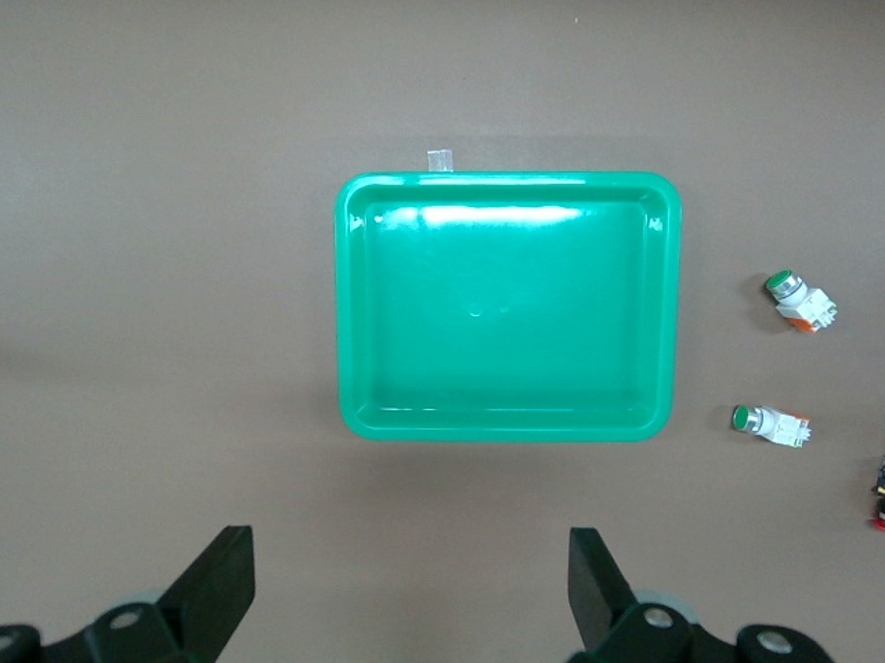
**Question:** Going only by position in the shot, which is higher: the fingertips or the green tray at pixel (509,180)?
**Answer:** The green tray at pixel (509,180).

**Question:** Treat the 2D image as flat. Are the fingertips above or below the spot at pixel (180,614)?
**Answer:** Above.

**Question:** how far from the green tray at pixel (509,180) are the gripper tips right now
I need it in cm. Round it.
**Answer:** About 41 cm.

